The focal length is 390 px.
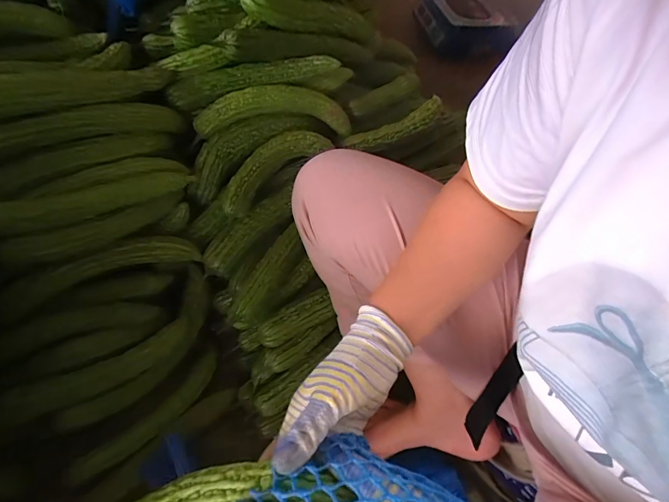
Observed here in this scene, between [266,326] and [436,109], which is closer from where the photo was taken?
[266,326]

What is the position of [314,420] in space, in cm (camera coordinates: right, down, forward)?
(-1.4, 12.0, 27.7)

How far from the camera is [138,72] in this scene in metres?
0.534

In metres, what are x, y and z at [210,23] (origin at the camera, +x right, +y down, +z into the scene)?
(-0.186, -0.341, 0.588)

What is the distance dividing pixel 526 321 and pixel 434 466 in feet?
1.242

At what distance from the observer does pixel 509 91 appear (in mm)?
286

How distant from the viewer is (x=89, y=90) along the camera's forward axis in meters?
0.499

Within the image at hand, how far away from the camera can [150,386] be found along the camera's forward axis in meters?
0.575

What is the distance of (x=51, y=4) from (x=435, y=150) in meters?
0.638

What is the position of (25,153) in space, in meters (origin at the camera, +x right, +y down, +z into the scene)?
(-0.390, -0.123, 0.493)

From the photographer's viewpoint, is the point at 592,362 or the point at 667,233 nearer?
the point at 667,233

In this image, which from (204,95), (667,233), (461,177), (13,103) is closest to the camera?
(667,233)

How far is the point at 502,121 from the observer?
0.294 m

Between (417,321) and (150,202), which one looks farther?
(150,202)

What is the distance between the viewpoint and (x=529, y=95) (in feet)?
0.833

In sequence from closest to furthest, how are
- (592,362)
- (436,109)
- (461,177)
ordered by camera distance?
1. (592,362)
2. (461,177)
3. (436,109)

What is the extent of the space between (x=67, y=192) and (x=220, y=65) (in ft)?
0.929

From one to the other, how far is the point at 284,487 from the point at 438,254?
0.216 metres

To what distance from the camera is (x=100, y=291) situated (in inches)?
22.04

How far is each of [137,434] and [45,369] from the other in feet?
0.506

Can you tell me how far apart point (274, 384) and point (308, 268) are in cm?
17.8

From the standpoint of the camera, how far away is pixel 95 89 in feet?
1.651

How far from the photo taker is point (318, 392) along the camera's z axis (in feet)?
0.951
